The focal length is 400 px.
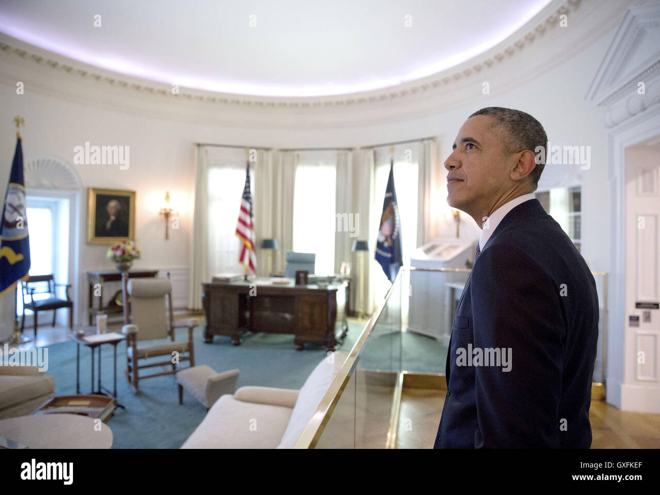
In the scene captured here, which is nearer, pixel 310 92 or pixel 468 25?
pixel 468 25

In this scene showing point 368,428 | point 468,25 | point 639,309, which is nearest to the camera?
point 368,428

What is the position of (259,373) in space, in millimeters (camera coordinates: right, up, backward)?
(-920, -1650, -5257)

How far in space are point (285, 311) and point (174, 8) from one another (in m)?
5.02

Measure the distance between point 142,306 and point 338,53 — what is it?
552 centimetres

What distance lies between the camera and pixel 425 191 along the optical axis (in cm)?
801

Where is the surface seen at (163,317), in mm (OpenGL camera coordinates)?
(-2240, -946, -5422)

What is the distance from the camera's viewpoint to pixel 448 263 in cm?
654

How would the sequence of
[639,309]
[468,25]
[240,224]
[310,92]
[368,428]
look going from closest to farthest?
[368,428]
[639,309]
[468,25]
[240,224]
[310,92]

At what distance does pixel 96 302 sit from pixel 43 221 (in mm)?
1972

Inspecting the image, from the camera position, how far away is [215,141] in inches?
369

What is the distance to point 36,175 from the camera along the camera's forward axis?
289 inches

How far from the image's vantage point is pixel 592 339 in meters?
1.03

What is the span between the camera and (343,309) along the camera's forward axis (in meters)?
7.10

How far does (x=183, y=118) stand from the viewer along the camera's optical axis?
9.14 meters

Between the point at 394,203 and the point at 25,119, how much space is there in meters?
6.82

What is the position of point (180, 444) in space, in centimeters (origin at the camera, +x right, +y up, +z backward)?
(-126, -166, -339)

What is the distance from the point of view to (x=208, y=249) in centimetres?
921

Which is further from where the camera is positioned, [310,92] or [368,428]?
[310,92]

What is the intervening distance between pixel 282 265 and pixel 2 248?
16.8 feet

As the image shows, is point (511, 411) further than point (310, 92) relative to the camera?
No

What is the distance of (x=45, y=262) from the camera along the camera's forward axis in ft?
26.2

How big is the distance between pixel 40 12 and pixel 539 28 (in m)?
7.57
